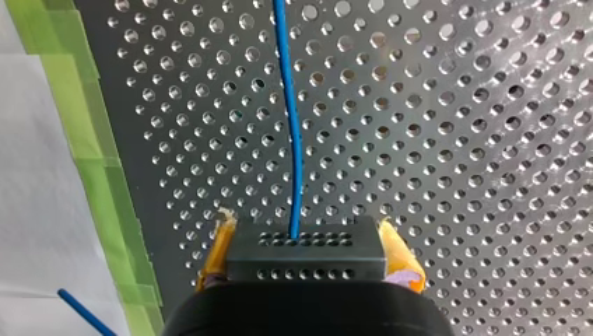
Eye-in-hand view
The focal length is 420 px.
Q: Looking at this photo, is the black connector near (305, 256) farther from the camera than point (330, 130)? Write 1 for yes and 0 for no.
A: 0
Q: Could you estimate how far point (193, 46) is from the camera?
A: About 27.7 cm.
Q: Estimate how far from the lens point (506, 147) is.
A: About 27.8 cm.
Q: Can you measure point (506, 147) to the black connector near (305, 256)?
A: About 22.3 cm.
Q: Distance of point (305, 136) from the lens?
A: About 29.4 cm.
Q: Tell me the distance from the viewpoint to point (467, 102).
A: About 26.6 cm.
Q: Tell me the distance between point (561, 227) and point (305, 136).
A: About 19.2 cm.
